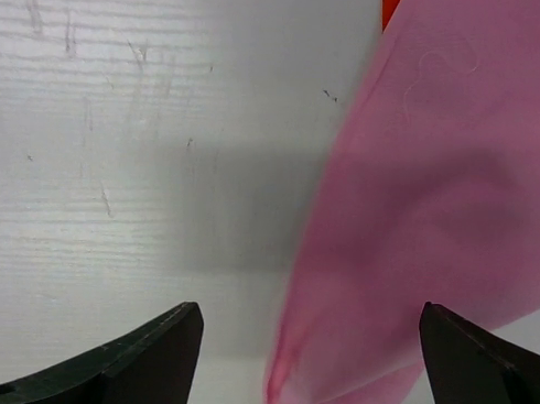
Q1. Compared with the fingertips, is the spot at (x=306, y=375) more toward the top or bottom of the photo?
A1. The spot at (x=306, y=375) is closer to the bottom edge than the fingertips.

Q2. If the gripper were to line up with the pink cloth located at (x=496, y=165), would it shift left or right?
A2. Confirmed: right.

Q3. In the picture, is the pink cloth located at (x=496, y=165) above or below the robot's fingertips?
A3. The pink cloth located at (x=496, y=165) appears above the robot's fingertips in the picture.

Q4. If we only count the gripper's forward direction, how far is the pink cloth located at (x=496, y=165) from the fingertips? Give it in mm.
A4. That'd be 54mm.

